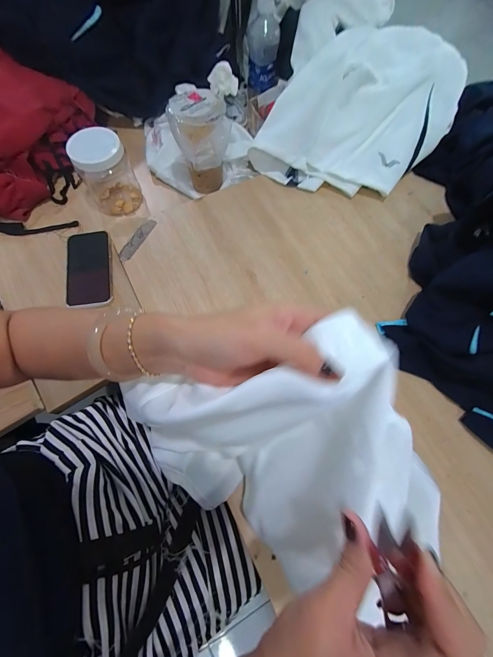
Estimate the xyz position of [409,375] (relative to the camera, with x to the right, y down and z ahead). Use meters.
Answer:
(0.251, 0.072, 0.425)

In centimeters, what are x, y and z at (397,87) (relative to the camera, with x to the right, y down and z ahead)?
(29.1, -46.7, 53.4)

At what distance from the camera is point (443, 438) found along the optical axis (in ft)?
1.297

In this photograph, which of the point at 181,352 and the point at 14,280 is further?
the point at 14,280

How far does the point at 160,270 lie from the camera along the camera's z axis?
0.486 m

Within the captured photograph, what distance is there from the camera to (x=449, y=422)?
0.403m

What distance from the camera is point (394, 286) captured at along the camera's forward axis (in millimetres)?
486

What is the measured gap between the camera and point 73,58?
557 mm

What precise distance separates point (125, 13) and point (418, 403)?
3.088 ft

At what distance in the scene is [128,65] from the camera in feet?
2.018

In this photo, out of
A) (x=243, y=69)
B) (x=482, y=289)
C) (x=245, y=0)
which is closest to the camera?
(x=482, y=289)

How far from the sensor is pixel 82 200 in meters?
0.588

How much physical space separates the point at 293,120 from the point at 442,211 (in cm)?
34.0

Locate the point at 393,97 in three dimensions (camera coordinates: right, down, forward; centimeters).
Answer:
(28.3, -44.5, 53.2)

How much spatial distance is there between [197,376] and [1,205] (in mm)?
598

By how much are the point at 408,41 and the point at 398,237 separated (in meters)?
0.417

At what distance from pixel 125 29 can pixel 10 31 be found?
21.3 centimetres

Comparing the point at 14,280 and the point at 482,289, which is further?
the point at 14,280

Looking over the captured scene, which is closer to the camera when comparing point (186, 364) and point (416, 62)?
point (186, 364)

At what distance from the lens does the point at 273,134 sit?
52.3cm

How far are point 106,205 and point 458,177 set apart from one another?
72.5 cm

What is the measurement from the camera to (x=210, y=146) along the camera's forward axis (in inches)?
18.04

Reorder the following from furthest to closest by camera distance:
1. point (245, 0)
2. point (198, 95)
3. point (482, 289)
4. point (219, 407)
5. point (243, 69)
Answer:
point (243, 69), point (245, 0), point (198, 95), point (482, 289), point (219, 407)
